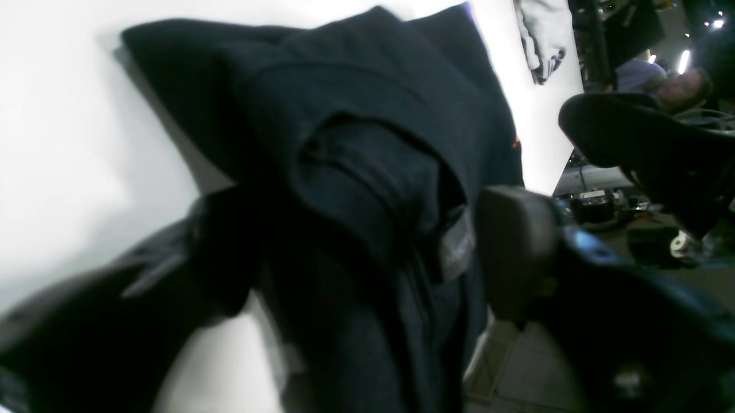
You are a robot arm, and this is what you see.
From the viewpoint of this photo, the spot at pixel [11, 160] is 73 millimeters away.
